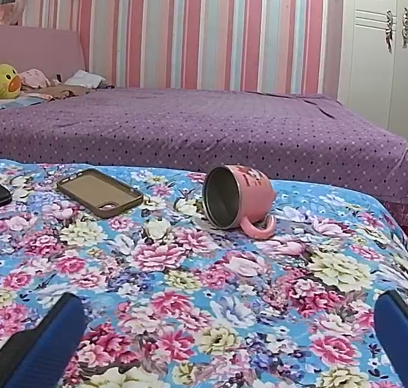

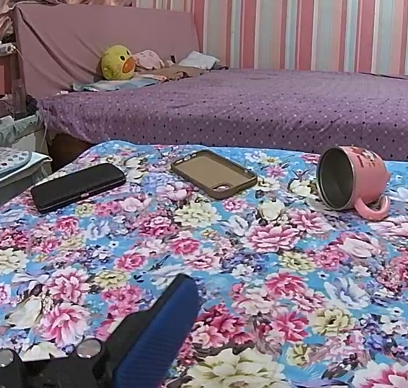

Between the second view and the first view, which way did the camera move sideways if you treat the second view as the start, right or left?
Right

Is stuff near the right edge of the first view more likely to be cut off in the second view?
Yes

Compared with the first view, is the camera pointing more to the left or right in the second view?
Left

